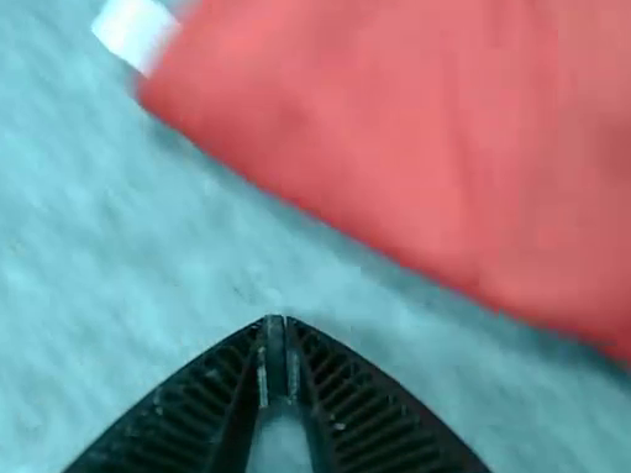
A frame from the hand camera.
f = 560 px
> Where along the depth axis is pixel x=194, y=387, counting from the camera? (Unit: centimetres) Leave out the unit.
10.3
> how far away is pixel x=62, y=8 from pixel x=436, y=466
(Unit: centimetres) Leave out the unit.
15.0
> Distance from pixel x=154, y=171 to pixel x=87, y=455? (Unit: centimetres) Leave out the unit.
8.3
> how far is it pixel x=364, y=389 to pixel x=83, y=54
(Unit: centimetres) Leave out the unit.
11.9
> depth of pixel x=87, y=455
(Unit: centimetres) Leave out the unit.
8.7
